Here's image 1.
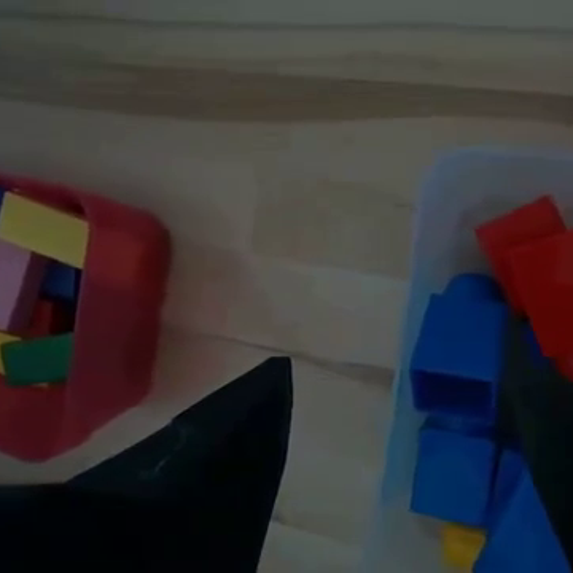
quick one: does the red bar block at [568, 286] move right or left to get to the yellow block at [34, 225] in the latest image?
left
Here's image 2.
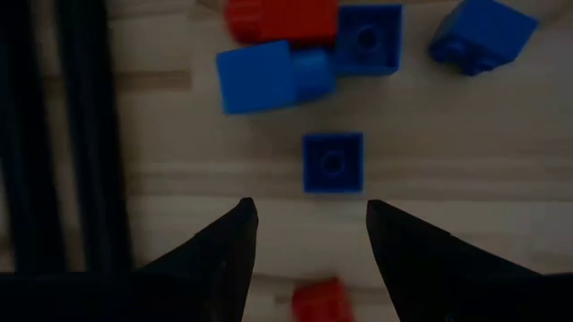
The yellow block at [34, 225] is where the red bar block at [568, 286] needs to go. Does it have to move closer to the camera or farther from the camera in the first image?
farther
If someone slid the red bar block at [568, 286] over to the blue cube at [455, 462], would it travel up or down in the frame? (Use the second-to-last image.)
down
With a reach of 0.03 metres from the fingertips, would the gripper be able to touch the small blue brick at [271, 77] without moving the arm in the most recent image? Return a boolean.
false
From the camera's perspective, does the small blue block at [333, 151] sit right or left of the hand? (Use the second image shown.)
right
